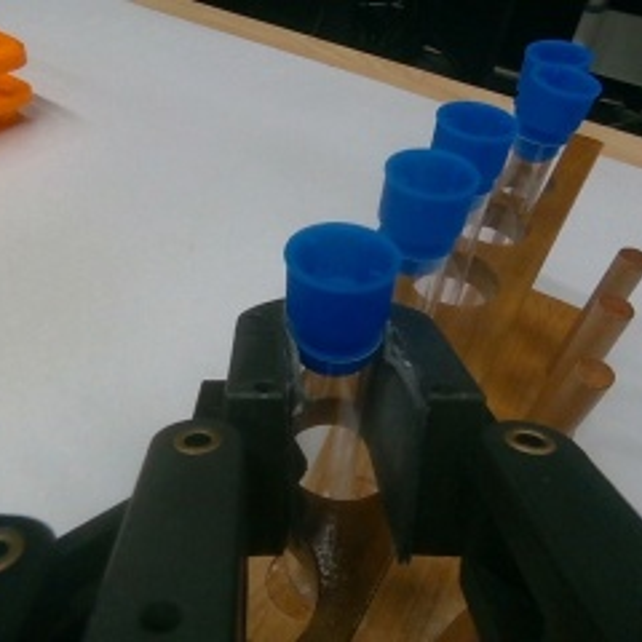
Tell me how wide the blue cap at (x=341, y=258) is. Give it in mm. 13 millimetres
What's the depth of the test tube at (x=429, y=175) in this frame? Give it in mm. 85 millimetres
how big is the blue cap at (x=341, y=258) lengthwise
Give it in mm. 21 millimetres
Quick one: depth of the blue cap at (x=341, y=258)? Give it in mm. 80 millimetres
